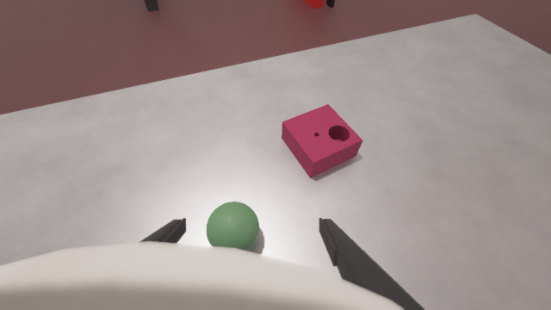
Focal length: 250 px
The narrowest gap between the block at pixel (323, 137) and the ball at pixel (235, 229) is 7.2 cm.
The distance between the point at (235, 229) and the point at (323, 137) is 12.8 cm.
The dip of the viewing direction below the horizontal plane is 53°.
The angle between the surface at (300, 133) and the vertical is 90°.
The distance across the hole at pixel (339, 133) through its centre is 2.2 cm.
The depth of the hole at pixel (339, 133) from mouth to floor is 2.1 cm.
